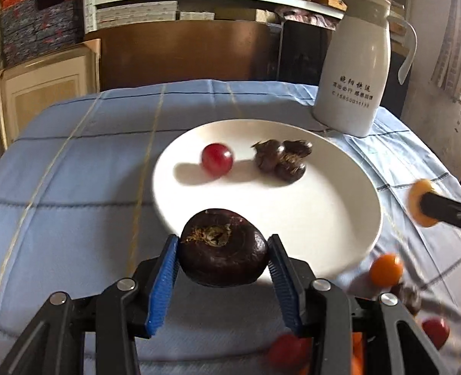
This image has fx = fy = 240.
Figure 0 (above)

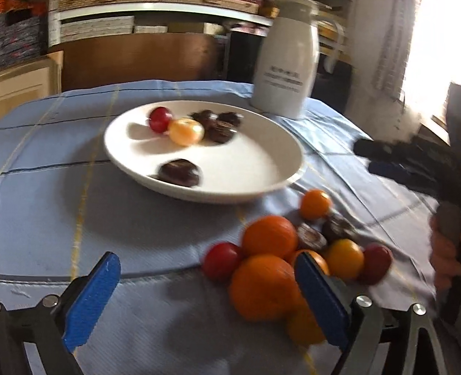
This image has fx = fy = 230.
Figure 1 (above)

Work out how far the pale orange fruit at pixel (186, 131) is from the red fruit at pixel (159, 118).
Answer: 0.044 m
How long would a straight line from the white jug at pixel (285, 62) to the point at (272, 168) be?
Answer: 0.283 m
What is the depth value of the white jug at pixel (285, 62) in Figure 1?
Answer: 0.421 m
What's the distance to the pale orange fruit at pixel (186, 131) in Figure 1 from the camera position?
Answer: 0.279 m
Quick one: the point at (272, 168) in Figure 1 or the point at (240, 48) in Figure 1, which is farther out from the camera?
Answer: the point at (240, 48) in Figure 1
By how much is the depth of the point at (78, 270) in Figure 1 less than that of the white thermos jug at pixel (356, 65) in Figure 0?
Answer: 0.200 m
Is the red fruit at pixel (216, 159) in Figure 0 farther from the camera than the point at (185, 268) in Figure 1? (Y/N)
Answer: Y
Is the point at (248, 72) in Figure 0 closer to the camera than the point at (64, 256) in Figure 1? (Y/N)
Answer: N
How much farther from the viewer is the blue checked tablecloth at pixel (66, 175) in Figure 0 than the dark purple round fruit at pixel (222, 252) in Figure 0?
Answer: 0.158 m
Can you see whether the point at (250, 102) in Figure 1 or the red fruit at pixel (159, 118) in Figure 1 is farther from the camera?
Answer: the point at (250, 102) in Figure 1
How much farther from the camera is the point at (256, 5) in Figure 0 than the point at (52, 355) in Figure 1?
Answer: 0.903 m
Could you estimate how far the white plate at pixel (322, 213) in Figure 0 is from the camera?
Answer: 0.254 m
